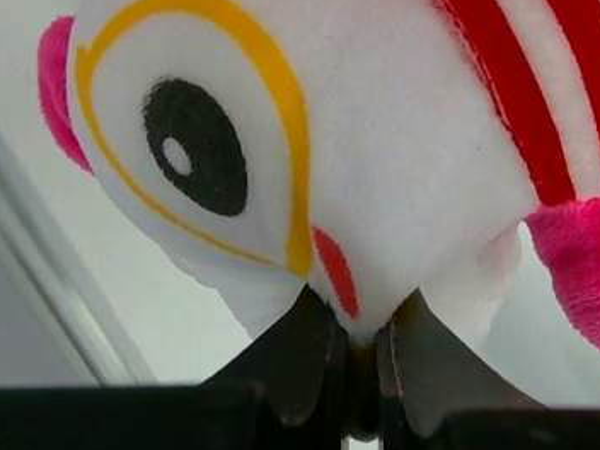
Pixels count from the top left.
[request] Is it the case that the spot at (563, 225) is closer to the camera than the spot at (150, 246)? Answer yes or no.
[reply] Yes.
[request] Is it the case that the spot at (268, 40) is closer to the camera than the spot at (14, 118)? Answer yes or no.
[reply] Yes.
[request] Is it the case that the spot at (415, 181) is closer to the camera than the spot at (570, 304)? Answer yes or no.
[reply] Yes.
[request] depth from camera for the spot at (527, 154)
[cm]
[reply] 10.3
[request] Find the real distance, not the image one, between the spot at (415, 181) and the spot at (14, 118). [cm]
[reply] 29.0
